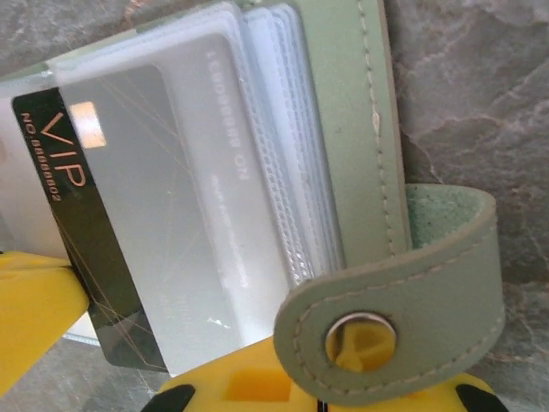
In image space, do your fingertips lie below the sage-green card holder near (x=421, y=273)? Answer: Yes
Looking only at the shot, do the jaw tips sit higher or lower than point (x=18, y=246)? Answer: Lower
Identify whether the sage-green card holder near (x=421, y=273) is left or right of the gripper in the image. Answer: Right
